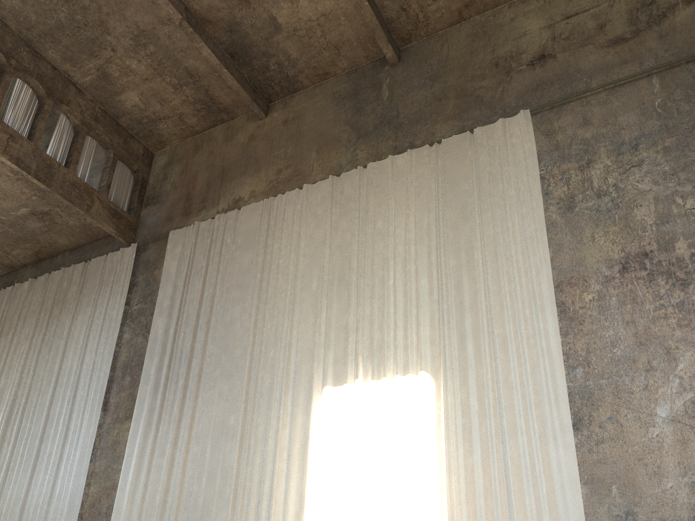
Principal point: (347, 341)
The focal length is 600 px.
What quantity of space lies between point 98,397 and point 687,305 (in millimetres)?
10292

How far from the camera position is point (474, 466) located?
25.0ft

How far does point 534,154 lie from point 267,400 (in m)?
5.71

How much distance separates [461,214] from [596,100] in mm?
2676

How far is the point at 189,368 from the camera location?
1093 cm

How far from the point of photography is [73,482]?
1117 centimetres

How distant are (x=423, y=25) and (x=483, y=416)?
792 centimetres

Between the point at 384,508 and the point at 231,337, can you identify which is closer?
the point at 384,508

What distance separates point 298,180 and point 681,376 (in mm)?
7714

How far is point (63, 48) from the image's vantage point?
12188 mm

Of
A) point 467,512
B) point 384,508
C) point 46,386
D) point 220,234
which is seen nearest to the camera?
point 467,512

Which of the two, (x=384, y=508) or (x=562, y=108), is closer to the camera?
(x=384, y=508)

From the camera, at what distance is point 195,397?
10.5m

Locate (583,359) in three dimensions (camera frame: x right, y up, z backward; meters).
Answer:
(3.04, -0.24, -7.70)

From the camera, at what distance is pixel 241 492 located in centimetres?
920

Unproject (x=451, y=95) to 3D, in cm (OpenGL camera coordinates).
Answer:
(187, 441, -1072)

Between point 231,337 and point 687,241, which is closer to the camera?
point 687,241

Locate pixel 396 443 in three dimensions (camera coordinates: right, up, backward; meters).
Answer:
(0.68, -1.42, -8.28)

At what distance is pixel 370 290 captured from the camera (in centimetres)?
965

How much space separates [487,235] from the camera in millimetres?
8979

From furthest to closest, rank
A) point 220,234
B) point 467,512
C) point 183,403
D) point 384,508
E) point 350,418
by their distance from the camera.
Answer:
point 220,234
point 183,403
point 350,418
point 384,508
point 467,512

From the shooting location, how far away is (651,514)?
6.65 metres

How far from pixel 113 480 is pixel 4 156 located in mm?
6383
